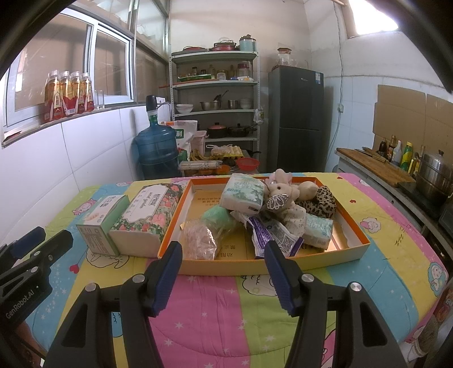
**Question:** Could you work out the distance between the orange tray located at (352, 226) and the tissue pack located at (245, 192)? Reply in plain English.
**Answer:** Close to 196mm.

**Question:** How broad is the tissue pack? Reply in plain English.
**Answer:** My estimate is 57mm.

